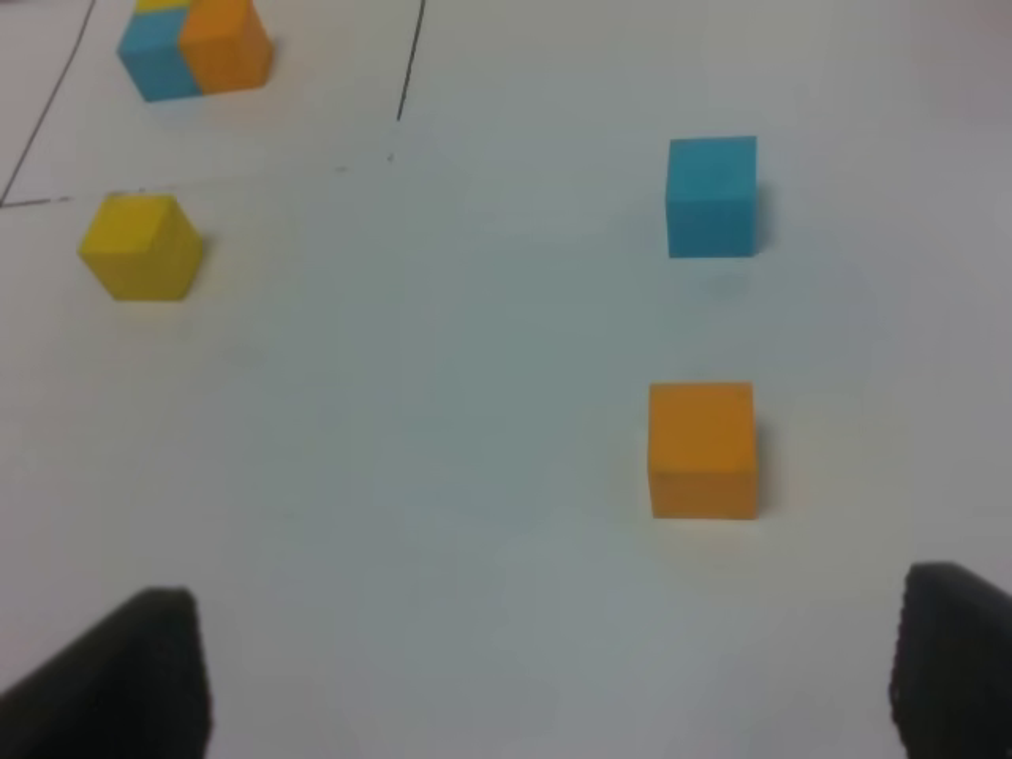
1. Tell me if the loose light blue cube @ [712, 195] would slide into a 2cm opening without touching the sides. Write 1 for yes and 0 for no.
0
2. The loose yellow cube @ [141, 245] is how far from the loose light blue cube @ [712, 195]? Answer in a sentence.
Measured in 3D, the distance from the loose light blue cube @ [712, 195] to the loose yellow cube @ [141, 245] is 28.4cm.
